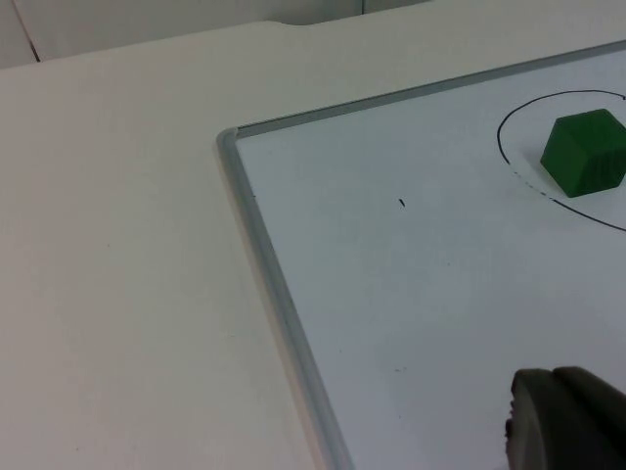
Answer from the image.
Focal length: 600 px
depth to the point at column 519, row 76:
64 cm
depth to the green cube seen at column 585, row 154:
49 cm
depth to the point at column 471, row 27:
71 cm
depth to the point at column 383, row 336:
43 cm
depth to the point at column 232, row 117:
61 cm
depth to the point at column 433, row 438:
38 cm
